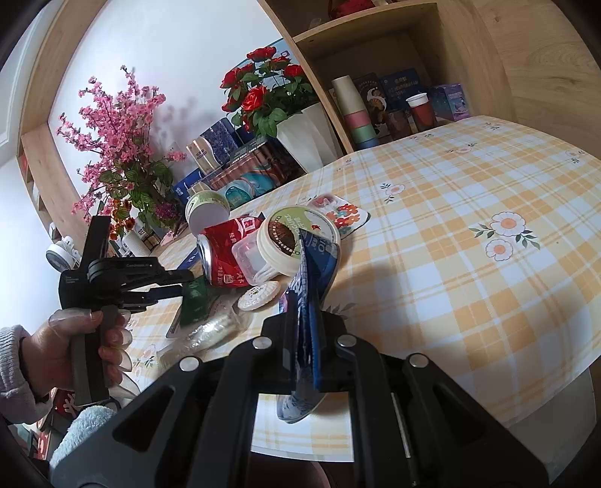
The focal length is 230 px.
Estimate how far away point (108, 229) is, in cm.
20.7
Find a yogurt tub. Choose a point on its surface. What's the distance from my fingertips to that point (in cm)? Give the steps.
Where the fingertips would meet: pixel (303, 304), depth ≈ 12.9 cm
Yogurt tub: pixel (268, 253), depth ≈ 21.8 cm
Ahead = object depth - fingertip depth = 21.8 - 12.9 = 8.9 cm
Right of the fingertips ≈ -3.2 cm
Down from the fingertips ≈ -2.5 cm
Straight-line distance = sqrt(ahead^2 + right^2 + down^2) = sqrt(8.9^2 + (-3.2)^2 + (-2.5)^2) = 9.8 cm
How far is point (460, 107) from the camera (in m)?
0.483
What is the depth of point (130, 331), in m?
0.361
